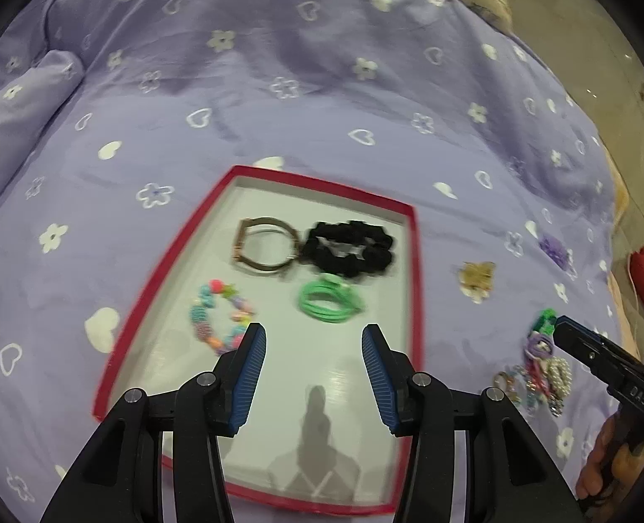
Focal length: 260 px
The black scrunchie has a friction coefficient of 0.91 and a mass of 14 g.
- How far does point (211, 115) lie from the point of view of this shot?
- 0.303 m
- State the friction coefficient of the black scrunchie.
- It is 0.91.
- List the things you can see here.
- A whiteboard-like tray, a brown bracelet or watch, a black scrunchie, a beaded bracelet, a green coiled band, a purple patterned cloth, a pile of small trinkets, a gold-coloured clip and black gripper jaws are in view.
- How far does the bronze watch at (265, 247) lie from the point of view of this shot?
- 0.239 m
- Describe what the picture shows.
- Black gripper jaws with blue pads reach over a white, red-edged surface holding a few accessories, on a purple cloth printed with hearts and flowers, with more small trinkets to the right and part of a hand at the right edge.
- Is it the black scrunchie at (351, 247) or the lilac bedspread at (309, 116) that's farther from the camera?
- The lilac bedspread
- Distance of point (308, 197) from the lens?
- 0.285 m
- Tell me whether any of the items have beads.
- Yes, at least one does.
